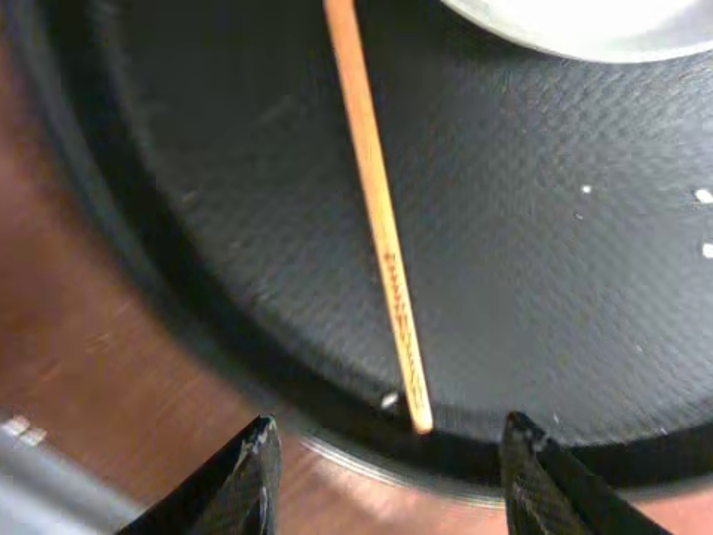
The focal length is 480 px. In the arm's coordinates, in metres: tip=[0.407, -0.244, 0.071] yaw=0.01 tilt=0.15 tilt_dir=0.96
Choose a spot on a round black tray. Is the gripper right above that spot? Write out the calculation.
Round black tray: at (691, 327)
Going straight down, the gripper lands at: (372, 291)
Gap right in the picture ≈ 0.127 m
Gap up in the picture ≈ -0.020 m
Picture right, in the arm's axes = (cos(yaw), sin(yaw)) = (cos(0.01), sin(0.01)) = (1.000, 0.010)
Picture up, in the arm's axes = (-sin(yaw), cos(yaw)) = (-0.010, 1.000)
Move = gap right * picture right + gap up * picture up = 0.127 * (1.000, 0.010) + (-0.020) * (-0.010, 1.000) = (0.127, -0.019) m
Target = tip + move = (0.407, -0.244) + (0.127, -0.019) = (0.534, -0.263) m
Length of the move = sqrt(0.127^2 + (-0.019)^2) = 0.128 m
Lined up (within 0.02 m)? 0.128 >= 0.02, so no
